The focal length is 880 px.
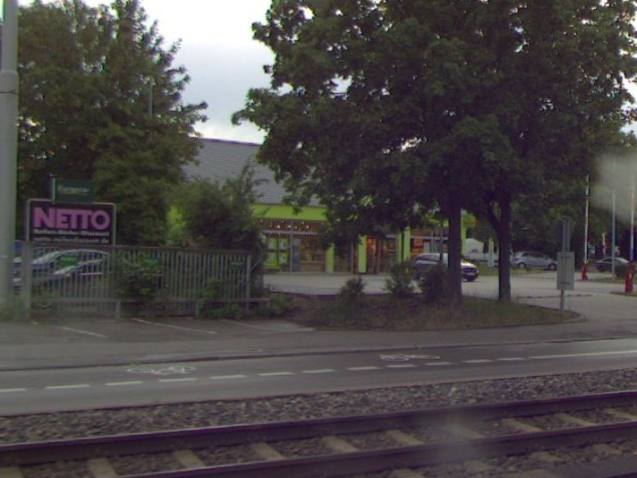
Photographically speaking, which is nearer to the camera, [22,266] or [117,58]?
[22,266]

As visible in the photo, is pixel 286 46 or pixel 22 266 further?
pixel 22 266

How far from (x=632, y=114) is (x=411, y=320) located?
8.40 meters

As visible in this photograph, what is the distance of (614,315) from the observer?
73.9 feet

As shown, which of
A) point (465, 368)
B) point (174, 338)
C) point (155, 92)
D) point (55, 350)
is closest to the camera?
point (465, 368)

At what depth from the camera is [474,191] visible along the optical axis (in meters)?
26.4

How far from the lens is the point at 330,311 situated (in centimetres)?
2506

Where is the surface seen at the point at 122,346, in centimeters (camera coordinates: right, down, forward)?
(-343, 186, 1664)

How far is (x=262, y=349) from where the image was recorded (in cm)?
1635

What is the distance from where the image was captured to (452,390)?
961 centimetres

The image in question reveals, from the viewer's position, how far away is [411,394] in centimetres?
945

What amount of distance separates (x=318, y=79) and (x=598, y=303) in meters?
11.0

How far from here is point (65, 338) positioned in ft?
56.4

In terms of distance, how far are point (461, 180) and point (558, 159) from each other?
4.42 meters

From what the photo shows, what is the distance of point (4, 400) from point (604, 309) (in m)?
18.1

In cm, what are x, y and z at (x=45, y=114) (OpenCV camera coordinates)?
(-1125, -502, 3967)

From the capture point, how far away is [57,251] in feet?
77.1

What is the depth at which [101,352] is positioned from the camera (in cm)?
1569

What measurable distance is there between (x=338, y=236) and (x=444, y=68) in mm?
8391

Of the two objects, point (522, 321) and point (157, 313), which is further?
point (157, 313)

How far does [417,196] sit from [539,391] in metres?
15.0

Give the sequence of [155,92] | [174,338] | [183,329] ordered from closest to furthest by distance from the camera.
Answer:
[174,338] < [183,329] < [155,92]

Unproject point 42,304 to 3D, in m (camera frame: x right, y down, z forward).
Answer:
(-6.67, 1.56, 23.29)
